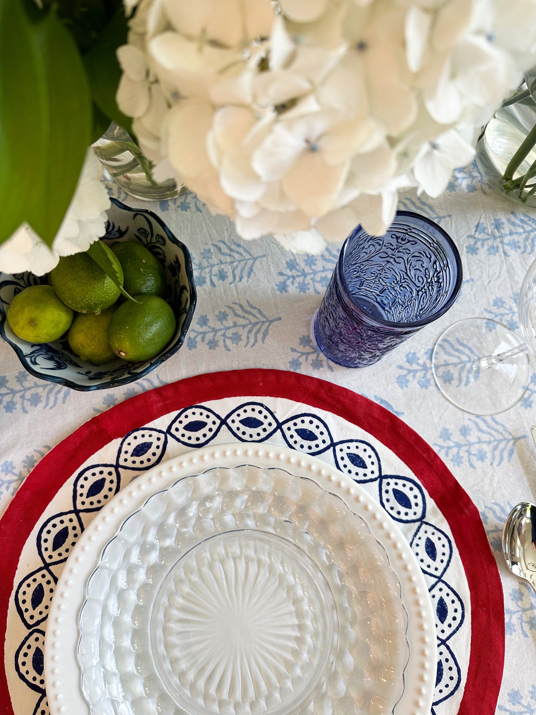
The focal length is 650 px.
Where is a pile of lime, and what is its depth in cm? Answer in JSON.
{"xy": [98, 307], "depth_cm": 42.6}
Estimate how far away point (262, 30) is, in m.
0.259
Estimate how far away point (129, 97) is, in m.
0.275
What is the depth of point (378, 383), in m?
0.517
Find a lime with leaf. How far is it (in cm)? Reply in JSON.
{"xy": [87, 282], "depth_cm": 41.1}
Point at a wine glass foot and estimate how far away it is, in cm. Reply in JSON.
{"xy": [477, 367], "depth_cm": 53.7}
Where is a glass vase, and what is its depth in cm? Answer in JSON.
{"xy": [131, 166], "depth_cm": 46.3}
